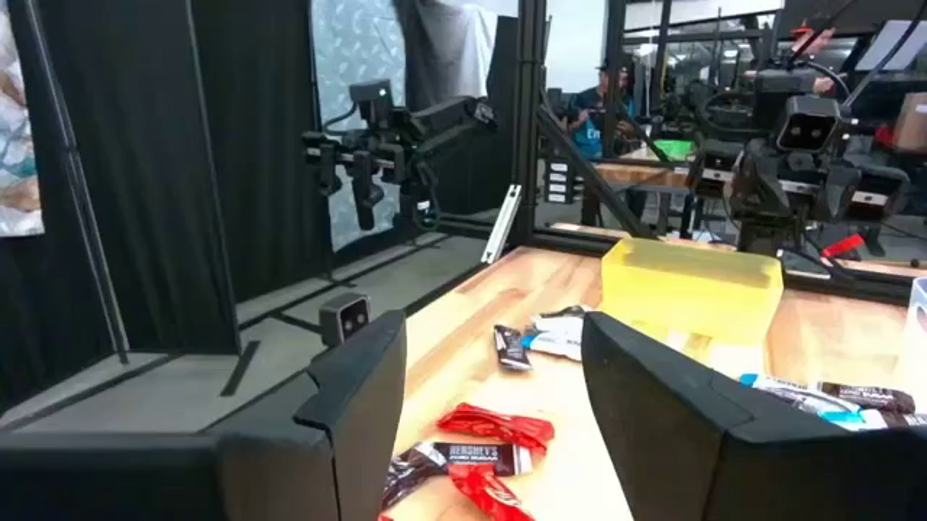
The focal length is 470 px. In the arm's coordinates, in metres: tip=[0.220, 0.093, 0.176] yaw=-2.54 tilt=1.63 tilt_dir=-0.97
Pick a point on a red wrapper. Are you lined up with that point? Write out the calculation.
Red wrapper: pixel (526, 431)
Where the gripper would land if lowered vertically: below the image
Gap right in the image ~ 0.039 m
Gap up in the image ~ 0.191 m
Image right, in the arm's axes = (cos(yaw), sin(yaw)) = (cos(-2.54), sin(-2.54)) = (-0.824, -0.566)
Image up, in the arm's axes = (-sin(yaw), cos(yaw)) = (0.566, -0.824)
Move = gap right * image right + gap up * image up = 0.039 * (-0.824, -0.566) + 0.191 * (0.566, -0.824) = (0.076, -0.179) m
New position = tip + move = (0.220, 0.093) + (0.076, -0.179) = (0.296, -0.086) m
Distance to move = sqrt(0.076**2 + (-0.179)**2) = 0.194 m
Lined up (within 0.02 m)? 0.194 >= 0.02, so no
